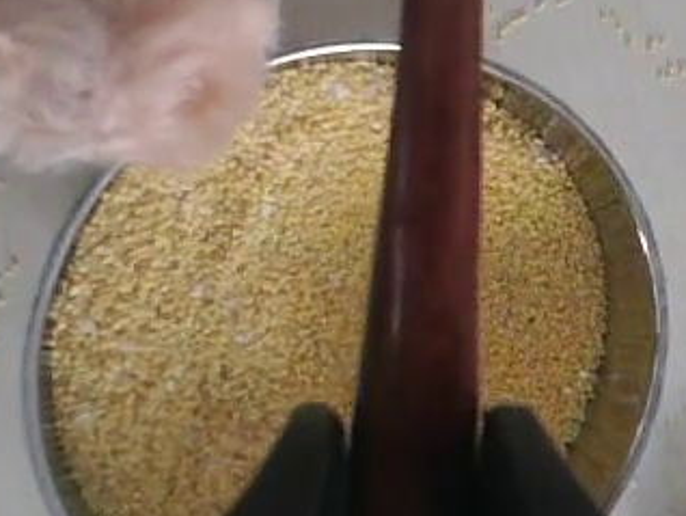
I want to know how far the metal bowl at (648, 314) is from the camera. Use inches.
9.6
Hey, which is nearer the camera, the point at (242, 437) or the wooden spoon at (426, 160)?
wooden spoon at (426, 160)
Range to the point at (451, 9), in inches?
4.4
